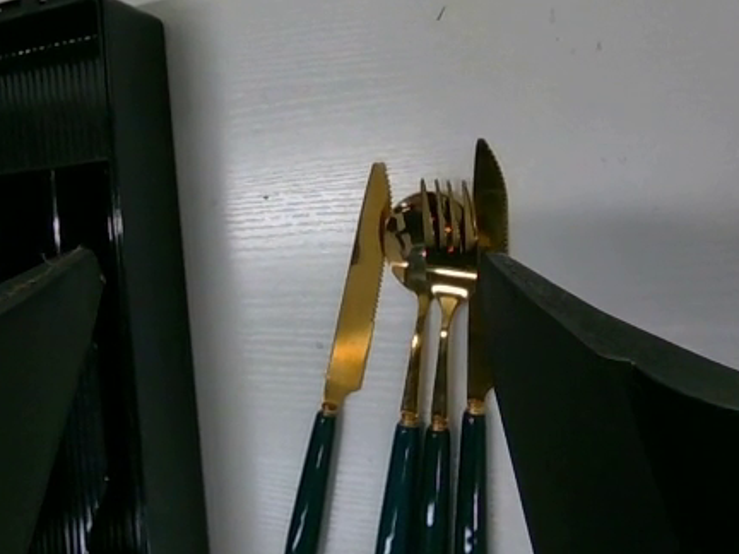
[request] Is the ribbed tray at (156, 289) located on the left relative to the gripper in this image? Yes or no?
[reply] yes
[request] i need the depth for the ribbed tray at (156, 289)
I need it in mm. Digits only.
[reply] 310
